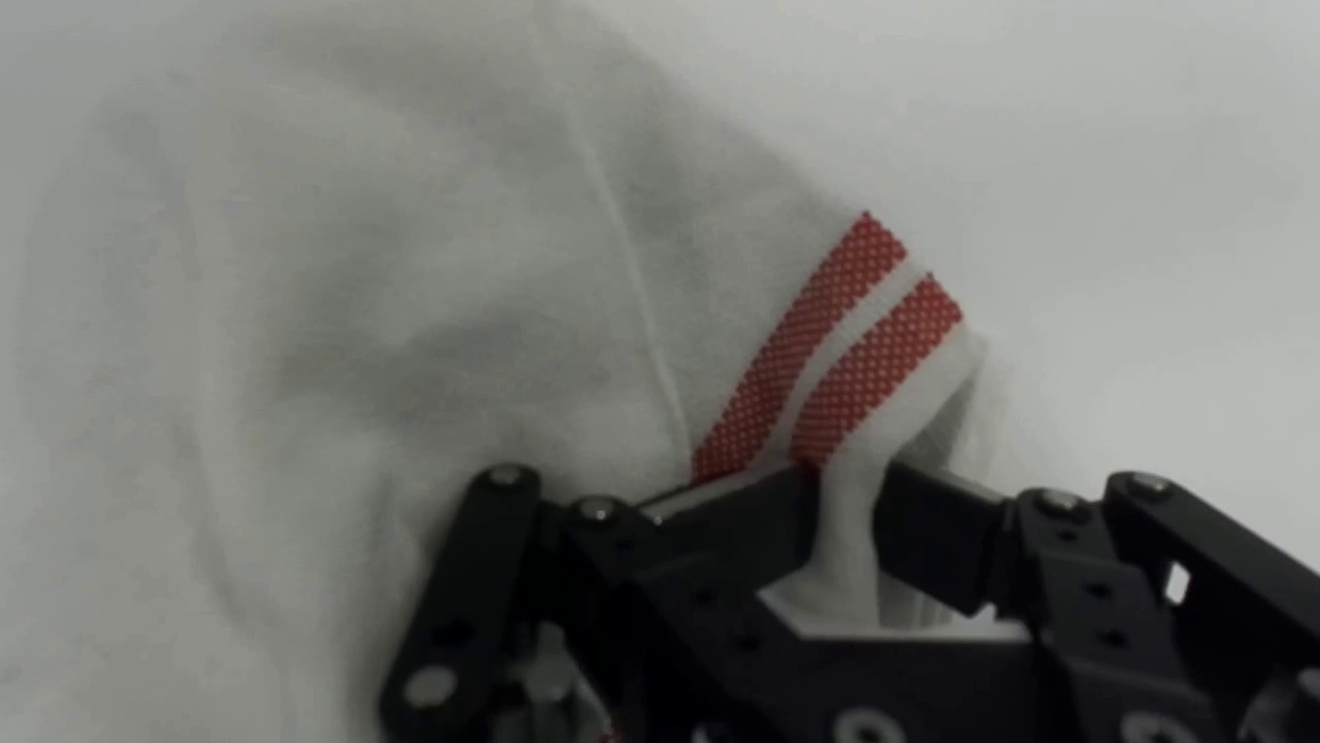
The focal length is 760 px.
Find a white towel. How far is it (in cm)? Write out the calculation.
Location: (424, 256)
Edges: (21, 371), (972, 371)
Apparent span = 972 - 21 = 951 px
Physical span ~ 16.7 cm
Distance from the camera = focal length * physical span / apparent span = 760 * 16.7 / 951 = 13.3 cm
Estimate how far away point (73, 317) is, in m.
0.12
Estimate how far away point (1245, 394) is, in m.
0.18
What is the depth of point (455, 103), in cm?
13.5
